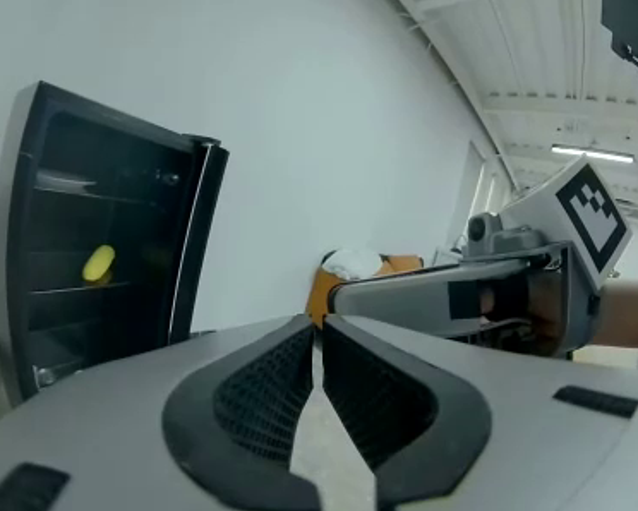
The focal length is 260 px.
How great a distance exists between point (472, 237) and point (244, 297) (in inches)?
59.34

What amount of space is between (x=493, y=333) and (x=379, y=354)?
0.095 metres

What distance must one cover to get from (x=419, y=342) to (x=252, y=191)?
1.358 m

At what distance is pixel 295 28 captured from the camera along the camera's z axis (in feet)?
3.569

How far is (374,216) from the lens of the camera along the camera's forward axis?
83.24 inches

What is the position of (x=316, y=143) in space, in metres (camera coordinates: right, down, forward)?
(-0.016, -0.685, 1.482)

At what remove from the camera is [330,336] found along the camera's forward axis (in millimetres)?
111

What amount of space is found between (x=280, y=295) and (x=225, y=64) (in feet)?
4.601

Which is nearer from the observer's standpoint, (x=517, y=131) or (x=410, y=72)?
(x=410, y=72)

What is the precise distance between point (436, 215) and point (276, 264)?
7.023 feet

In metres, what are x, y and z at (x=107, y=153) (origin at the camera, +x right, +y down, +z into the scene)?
(-0.502, -0.210, 0.474)

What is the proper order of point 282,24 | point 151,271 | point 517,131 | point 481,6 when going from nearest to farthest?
point 151,271 < point 282,24 < point 481,6 < point 517,131

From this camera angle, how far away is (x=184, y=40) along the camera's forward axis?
80.9cm

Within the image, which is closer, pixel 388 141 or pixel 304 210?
pixel 304 210

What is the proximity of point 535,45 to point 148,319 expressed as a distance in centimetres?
341.1

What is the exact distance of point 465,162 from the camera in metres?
3.071

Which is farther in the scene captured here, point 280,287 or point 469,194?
point 469,194

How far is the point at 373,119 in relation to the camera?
5.658 feet

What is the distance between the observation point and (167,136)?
0.456 meters

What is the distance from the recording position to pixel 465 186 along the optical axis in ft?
10.717

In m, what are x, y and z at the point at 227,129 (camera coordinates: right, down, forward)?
(-0.457, -0.598, 1.116)

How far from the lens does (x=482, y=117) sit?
115.14 inches

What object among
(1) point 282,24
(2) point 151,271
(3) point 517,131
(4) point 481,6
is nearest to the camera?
(2) point 151,271
